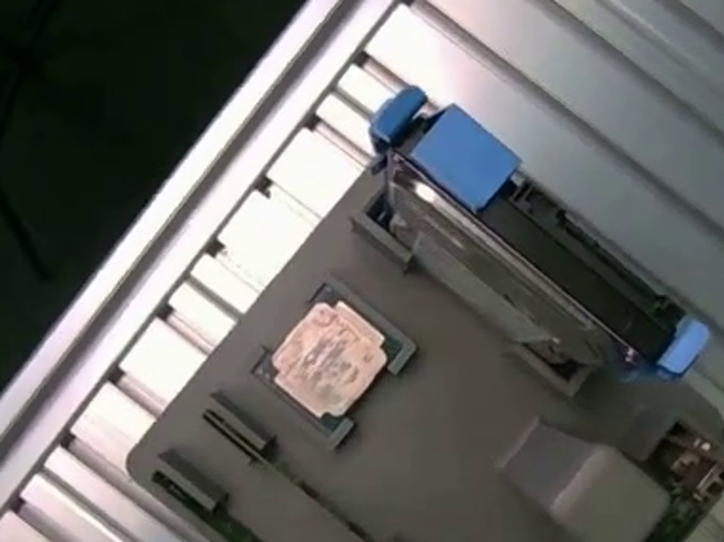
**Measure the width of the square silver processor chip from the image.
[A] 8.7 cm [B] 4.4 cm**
B

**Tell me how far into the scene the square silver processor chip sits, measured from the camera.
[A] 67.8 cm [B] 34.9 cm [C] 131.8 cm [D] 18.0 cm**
B

